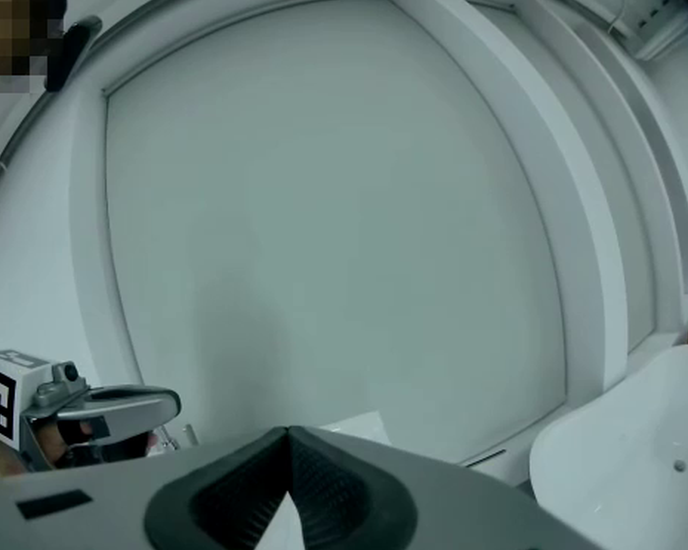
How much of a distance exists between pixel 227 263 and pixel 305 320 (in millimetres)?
274

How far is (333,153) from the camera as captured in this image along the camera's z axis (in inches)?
24.93

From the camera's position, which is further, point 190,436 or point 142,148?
point 142,148

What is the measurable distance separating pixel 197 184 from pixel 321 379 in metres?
0.70

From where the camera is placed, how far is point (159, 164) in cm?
58.2

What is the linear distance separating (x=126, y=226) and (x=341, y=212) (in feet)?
2.40

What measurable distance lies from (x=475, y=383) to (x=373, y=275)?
459 mm

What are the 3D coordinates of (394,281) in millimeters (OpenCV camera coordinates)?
(135, 17, 611)

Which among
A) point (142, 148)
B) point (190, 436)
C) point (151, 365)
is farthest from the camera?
point (142, 148)

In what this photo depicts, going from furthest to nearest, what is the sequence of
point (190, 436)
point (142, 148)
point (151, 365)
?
point (142, 148) > point (151, 365) > point (190, 436)

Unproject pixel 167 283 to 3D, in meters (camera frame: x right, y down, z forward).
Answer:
(-0.529, 0.010, 0.547)

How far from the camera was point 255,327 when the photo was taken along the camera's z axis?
561 mm

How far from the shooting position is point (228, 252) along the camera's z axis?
1.885ft

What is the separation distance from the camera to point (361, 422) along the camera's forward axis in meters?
0.45

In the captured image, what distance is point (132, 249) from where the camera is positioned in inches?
21.45

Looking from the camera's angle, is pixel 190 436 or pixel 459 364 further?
pixel 459 364

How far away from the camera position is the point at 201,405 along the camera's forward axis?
51.7cm

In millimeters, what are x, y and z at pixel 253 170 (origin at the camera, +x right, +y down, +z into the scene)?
(-253, -317, 605)

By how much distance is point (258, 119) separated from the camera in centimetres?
62.6

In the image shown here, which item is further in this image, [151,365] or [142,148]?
[142,148]

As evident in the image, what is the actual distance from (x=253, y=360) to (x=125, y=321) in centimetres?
49.7

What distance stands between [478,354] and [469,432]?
263 millimetres

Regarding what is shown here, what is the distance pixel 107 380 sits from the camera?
38.0 cm
